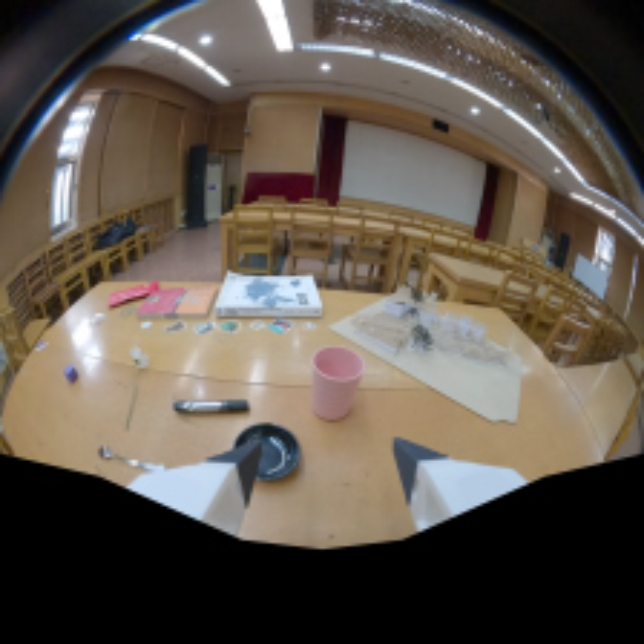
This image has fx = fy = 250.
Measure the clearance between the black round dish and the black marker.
0.049 meters

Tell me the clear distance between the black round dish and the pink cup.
0.065 meters

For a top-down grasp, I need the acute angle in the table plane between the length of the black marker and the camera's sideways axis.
14°

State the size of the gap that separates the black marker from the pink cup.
0.106 meters

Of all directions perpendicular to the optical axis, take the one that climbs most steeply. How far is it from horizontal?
58°

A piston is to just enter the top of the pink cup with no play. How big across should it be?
0.075 meters

